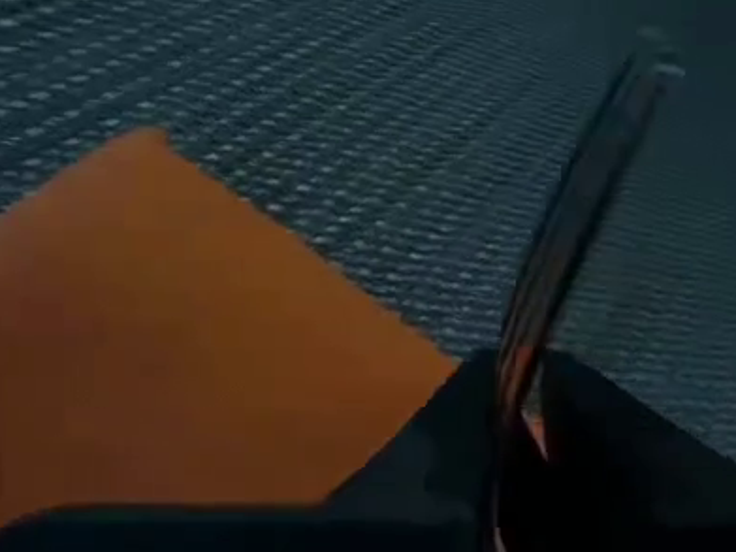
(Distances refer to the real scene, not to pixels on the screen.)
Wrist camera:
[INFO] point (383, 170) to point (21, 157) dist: 8.8 centimetres
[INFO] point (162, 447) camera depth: 13.6 centimetres
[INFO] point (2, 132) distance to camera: 15.2 centimetres
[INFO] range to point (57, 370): 13.6 centimetres
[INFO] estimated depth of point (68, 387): 13.6 centimetres
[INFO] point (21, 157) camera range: 15.2 centimetres
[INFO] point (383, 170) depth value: 18.2 centimetres
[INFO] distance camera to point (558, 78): 22.8 centimetres
